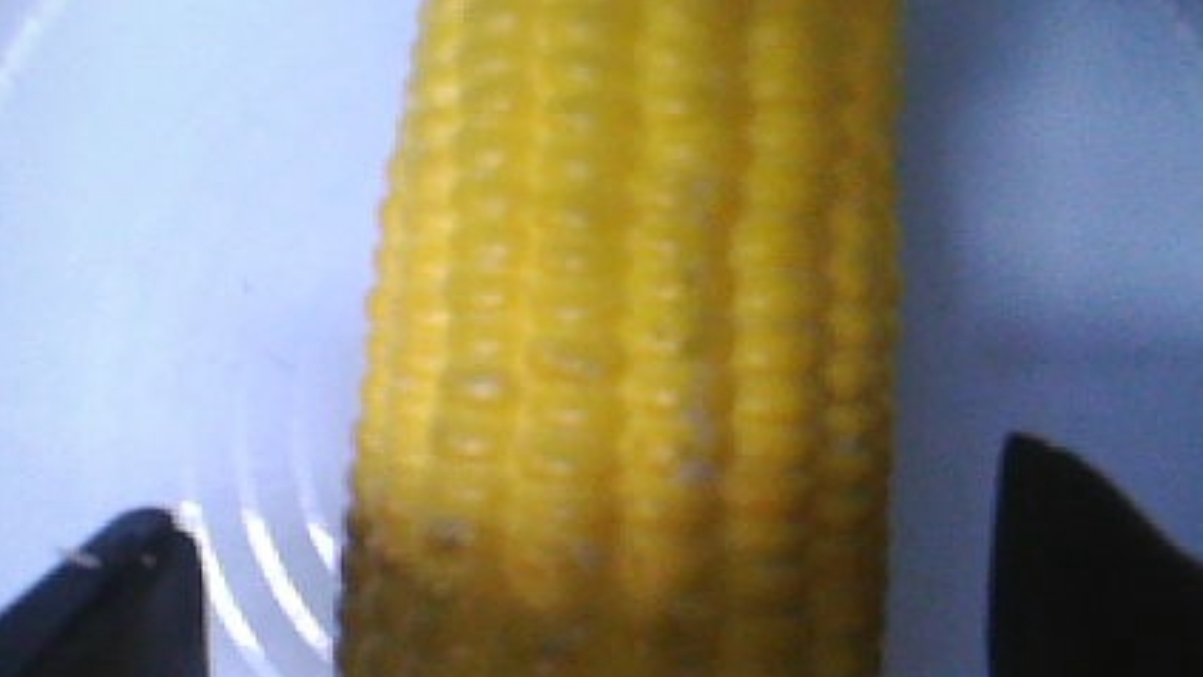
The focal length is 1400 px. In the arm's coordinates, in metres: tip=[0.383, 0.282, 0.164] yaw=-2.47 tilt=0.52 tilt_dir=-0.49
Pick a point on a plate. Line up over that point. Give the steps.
Plate: pixel (24, 223)
Going straight down, the gripper lands at: (615, 602)
Offset right in the image ≈ -0.078 m
Offset up in the image ≈ 0.039 m
Image right, in the arm's axes = (cos(yaw), sin(yaw)) = (cos(-2.47), sin(-2.47)) = (-0.783, -0.622)
Image up, in the arm's axes = (-sin(yaw), cos(yaw)) = (0.622, -0.783)
Move = offset right × image right + offset up × image up = -0.078 × (-0.783, -0.622) + 0.039 × (0.622, -0.783) = (0.085, 0.018) m
New position = tip + move = (0.383, 0.282) + (0.085, 0.018) = (0.468, 0.300) m
Distance to move = √(0.085² + 0.018²) = 0.087 m
Lined up already (within 0.02 m)? 0.087 ≥ 0.02, so no
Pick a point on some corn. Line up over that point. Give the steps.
Corn: pixel (632, 283)
Going straight down, the gripper lands at: (615, 602)
Offset right in the image ≈ 0.004 m
Offset up in the image ≈ 0.026 m
Image right, in the arm's axes = (cos(yaw), sin(yaw)) = (cos(-2.47), sin(-2.47)) = (-0.783, -0.622)
Image up, in the arm's axes = (-sin(yaw), cos(yaw)) = (0.622, -0.783)
Move = offset right × image right + offset up × image up = 0.004 × (-0.783, -0.622) + 0.026 × (0.622, -0.783) = (0.013, -0.023) m
New position = tip + move = (0.383, 0.282) + (0.013, -0.023) = (0.396, 0.259) m
Distance to move = √(0.013² + (-0.023)²) = 0.026 m
Lined up already (within 0.02 m)? 0.026 ≥ 0.02, so no
